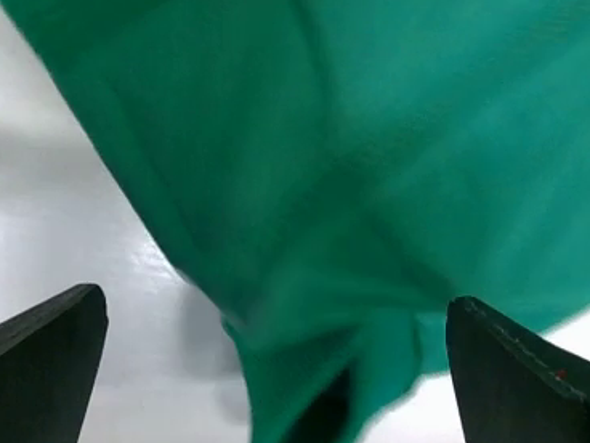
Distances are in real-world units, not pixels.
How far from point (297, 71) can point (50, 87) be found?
2.67 inches

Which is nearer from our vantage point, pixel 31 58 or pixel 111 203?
pixel 31 58

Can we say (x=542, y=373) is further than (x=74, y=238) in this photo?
No

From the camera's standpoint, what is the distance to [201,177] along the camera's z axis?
186 mm

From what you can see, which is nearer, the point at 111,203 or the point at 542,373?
the point at 542,373

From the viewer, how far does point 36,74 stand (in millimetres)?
167

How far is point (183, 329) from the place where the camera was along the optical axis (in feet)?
0.716

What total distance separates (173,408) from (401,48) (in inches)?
5.83

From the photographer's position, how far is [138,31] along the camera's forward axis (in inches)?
6.59

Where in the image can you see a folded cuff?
(307, 427)

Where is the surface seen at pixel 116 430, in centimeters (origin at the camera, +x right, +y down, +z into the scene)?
(-6.4, 7.5, 22.3)

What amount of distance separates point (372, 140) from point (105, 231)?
0.086 metres

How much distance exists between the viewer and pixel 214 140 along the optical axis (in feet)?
0.601

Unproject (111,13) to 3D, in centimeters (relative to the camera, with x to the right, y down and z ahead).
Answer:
(-4.7, -5.4, 16.3)

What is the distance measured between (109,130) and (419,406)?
0.645 feet

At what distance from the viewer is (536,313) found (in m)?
0.246

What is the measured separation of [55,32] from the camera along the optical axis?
0.529 feet

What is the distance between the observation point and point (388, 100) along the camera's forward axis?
0.189 m
